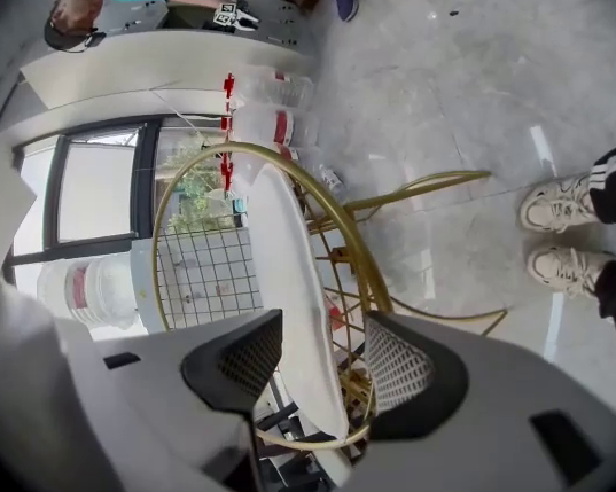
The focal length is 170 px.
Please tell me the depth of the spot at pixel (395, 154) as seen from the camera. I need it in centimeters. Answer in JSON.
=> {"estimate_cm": 48.2}
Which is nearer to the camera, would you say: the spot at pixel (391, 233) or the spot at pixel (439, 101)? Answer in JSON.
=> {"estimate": "spot at pixel (439, 101)"}
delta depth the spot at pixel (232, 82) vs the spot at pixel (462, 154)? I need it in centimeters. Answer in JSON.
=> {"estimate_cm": 33.7}
